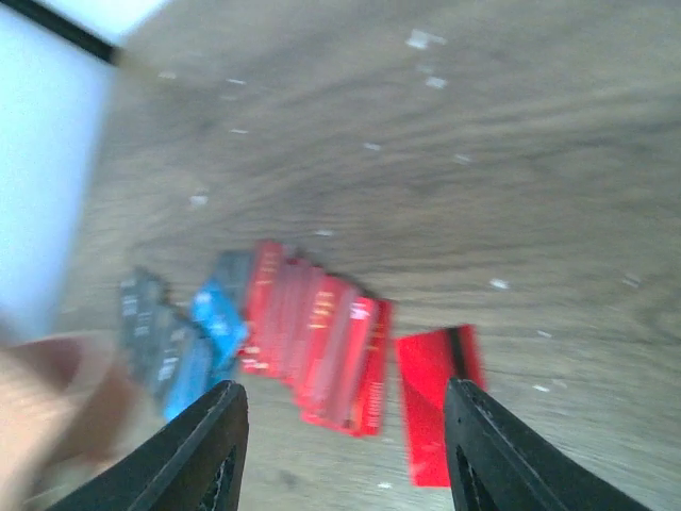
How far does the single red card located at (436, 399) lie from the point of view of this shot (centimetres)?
24.1
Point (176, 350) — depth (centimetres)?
40.0
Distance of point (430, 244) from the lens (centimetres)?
26.8
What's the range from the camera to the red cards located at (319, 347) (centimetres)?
29.2
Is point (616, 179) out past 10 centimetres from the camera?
Yes.
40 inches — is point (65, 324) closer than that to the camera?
Yes.
